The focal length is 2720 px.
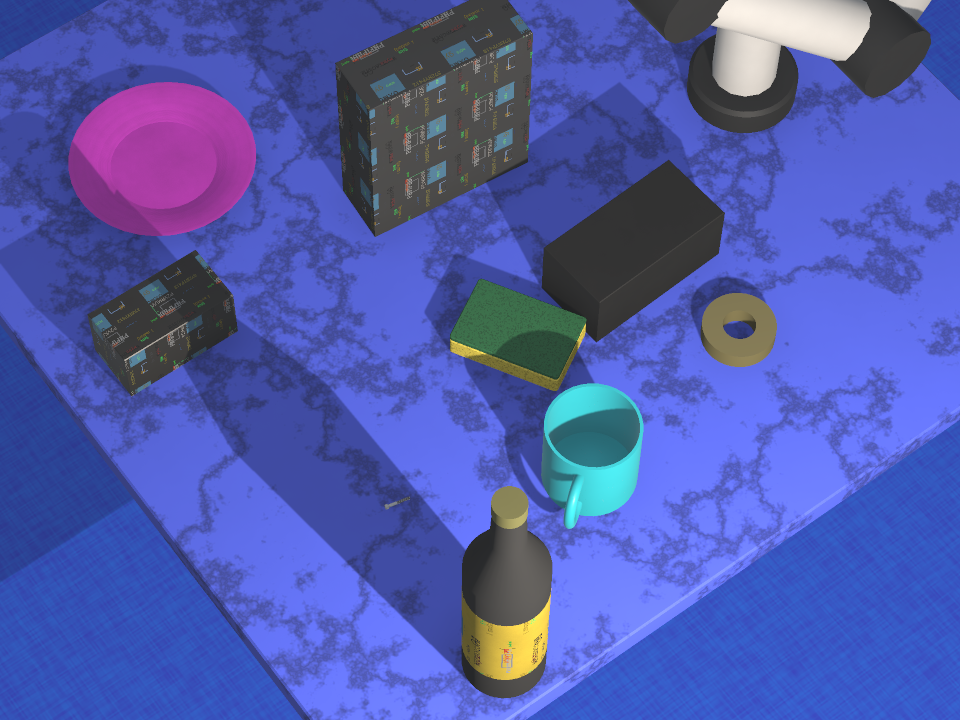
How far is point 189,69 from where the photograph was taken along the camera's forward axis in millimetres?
2768

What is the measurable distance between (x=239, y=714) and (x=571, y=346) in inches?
34.92

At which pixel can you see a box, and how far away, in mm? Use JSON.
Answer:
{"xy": [163, 322], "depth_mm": 2535}

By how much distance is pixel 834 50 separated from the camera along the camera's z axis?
259.7 centimetres

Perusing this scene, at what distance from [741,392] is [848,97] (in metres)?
0.37

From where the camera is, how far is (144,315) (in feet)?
8.33

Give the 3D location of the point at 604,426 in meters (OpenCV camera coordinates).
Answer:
(0.116, 0.062, 2.537)

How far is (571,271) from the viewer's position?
2560 millimetres

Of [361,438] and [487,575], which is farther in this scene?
[361,438]

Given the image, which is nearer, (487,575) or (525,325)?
(487,575)

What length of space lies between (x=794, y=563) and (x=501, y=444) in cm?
90.3

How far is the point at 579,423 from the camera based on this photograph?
253.5 centimetres

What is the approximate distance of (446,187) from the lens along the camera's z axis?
266.4cm

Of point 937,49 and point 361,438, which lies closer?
point 361,438

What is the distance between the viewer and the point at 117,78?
2761 mm

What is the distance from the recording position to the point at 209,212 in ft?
8.73

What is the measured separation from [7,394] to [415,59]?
1.14m

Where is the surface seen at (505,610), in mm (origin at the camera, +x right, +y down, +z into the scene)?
(21, 208, 2260)
